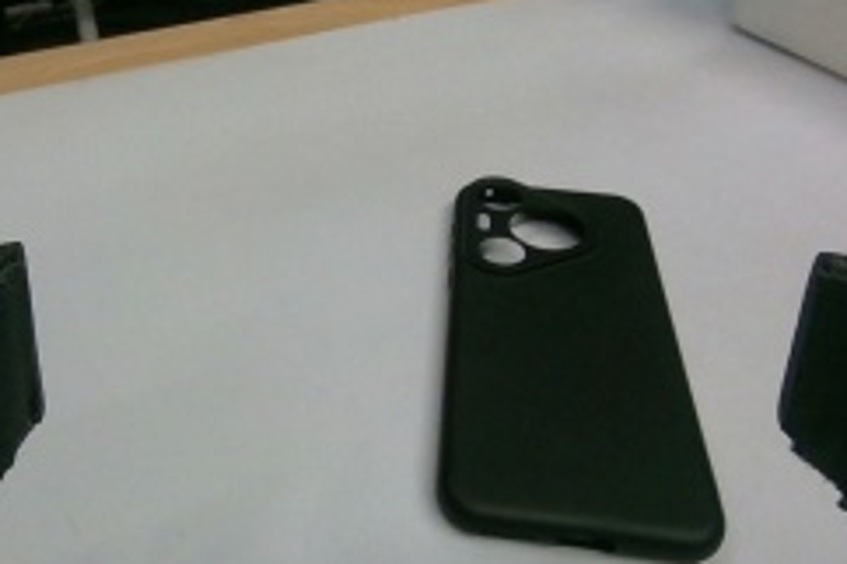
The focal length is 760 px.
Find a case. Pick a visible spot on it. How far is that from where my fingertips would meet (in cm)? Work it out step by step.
Where the fingertips would meet: pixel (404, 300), depth ≈ 11.4 cm
Case: pixel (568, 366), depth ≈ 24.4 cm
Forward = object depth - fingertip depth = 24.4 - 11.4 = 13.0 cm
Right of the fingertips ≈ 6.4 cm
Down from the fingertips ≈ 3.0 cm
Total distance = sqrt(forward^2 + right^2 + down^2) = sqrt(13.0^2 + 6.4^2 + 3.0^2) = 14.8 cm
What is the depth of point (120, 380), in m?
0.251
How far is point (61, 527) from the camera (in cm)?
20.9
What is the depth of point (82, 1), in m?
1.662
